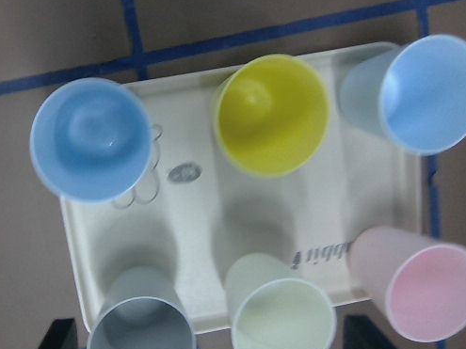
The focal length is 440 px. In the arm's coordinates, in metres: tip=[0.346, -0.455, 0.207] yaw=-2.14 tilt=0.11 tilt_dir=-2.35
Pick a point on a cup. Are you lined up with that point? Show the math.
Cup: at (417, 276)
Spot straight below the gripper: (163, 202)
Error right in the picture ≈ 0.202 m
Error up in the picture ≈ -0.060 m
Picture right, in the arm's axes = (cos(yaw), sin(yaw)) = (cos(-2.14), sin(-2.14)) = (-0.539, -0.842)
Picture up, in the arm's axes = (-sin(yaw), cos(yaw)) = (0.842, -0.539)
Move = error right × picture right + error up × picture up = 0.202 × (-0.539, -0.842) + (-0.060) × (0.842, -0.539) = (-0.159, -0.138) m
Target = tip + move = (0.346, -0.455) + (-0.159, -0.138) = (0.187, -0.593) m
Length of the move = √((-0.159)² + (-0.138)²) = 0.211 m
Lined up (within 0.02 m)? 0.211 ≥ 0.02, so no
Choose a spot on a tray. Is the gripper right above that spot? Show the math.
Tray: at (195, 214)
Spot straight below the gripper: (163, 202)
Error right in the picture ≈ 0.028 m
Error up in the picture ≈ -0.012 m
Picture right, in the arm's axes = (cos(yaw), sin(yaw)) = (cos(-2.14), sin(-2.14)) = (-0.539, -0.842)
Picture up, in the arm's axes = (-sin(yaw), cos(yaw)) = (0.842, -0.539)
Move = error right × picture right + error up × picture up = 0.028 × (-0.539, -0.842) + (-0.012) × (0.842, -0.539) = (-0.025, -0.017) m
Target = tip + move = (0.346, -0.455) + (-0.025, -0.017) = (0.321, -0.472) m
Length of the move = √((-0.025)² + (-0.017)²) = 0.030 m
Lined up (within 0.02 m)? 0.030 ≥ 0.02, so no
